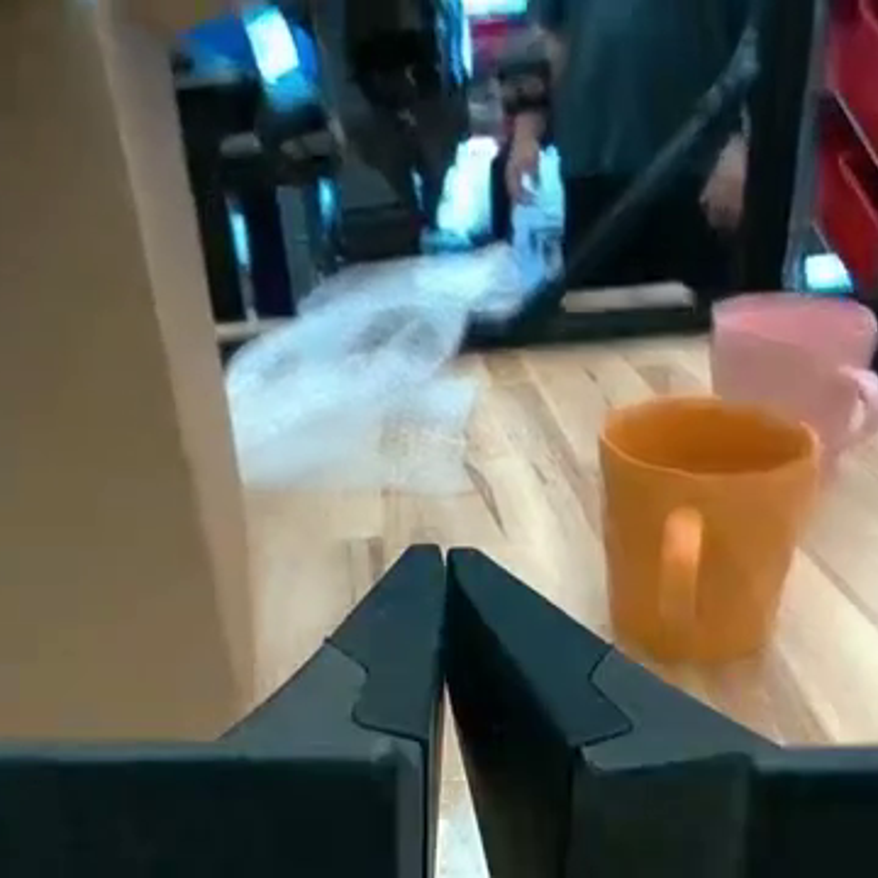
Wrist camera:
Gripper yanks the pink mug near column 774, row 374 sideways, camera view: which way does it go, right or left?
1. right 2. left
2.

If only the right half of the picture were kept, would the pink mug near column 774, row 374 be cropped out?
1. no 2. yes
1.

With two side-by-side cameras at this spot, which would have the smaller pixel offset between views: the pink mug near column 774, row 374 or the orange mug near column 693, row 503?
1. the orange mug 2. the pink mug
2.

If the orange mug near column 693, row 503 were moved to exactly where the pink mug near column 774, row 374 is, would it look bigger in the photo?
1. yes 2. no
2.

